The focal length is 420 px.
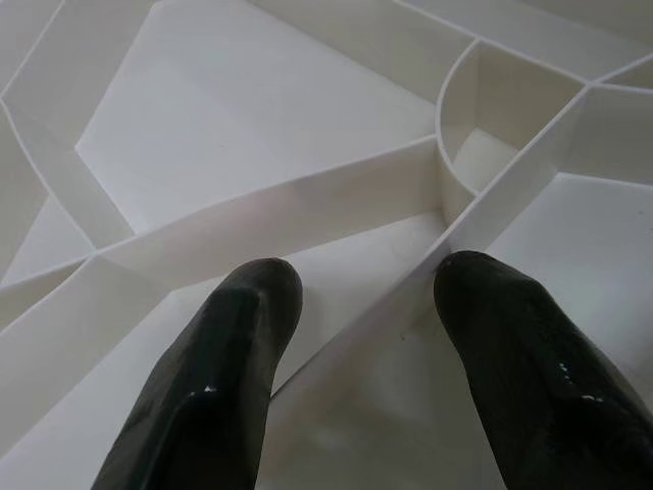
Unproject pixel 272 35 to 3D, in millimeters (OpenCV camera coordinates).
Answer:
(-24, -88, 173)

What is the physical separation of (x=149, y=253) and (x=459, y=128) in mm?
100

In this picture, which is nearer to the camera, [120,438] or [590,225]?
[120,438]

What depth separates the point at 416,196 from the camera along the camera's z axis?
0.382ft

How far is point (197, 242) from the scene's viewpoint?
0.125m

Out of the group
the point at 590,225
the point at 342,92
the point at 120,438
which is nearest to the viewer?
the point at 120,438

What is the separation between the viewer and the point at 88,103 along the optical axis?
19.5 centimetres

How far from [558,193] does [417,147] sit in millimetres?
44

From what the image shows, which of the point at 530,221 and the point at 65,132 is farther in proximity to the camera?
the point at 65,132

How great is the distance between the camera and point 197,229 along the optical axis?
0.401 feet

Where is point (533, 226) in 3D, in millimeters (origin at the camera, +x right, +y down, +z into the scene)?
(56, -6, 115)

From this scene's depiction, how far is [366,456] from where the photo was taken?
99mm

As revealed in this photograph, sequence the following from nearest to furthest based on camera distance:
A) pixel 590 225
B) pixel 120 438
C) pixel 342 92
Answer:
pixel 120 438 → pixel 590 225 → pixel 342 92

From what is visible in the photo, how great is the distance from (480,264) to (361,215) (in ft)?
0.147

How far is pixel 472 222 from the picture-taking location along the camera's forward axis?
10.0cm

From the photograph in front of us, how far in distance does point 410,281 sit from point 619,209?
0.183 feet

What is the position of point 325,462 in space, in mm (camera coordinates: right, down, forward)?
(-1, 52, 101)

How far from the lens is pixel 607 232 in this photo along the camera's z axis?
0.102m

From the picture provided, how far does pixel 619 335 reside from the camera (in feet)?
0.306

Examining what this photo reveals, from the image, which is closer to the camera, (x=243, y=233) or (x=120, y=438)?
(x=120, y=438)

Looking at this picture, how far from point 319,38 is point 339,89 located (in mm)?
28

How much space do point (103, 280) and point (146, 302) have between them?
1.6 cm

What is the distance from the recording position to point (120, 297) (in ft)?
0.427
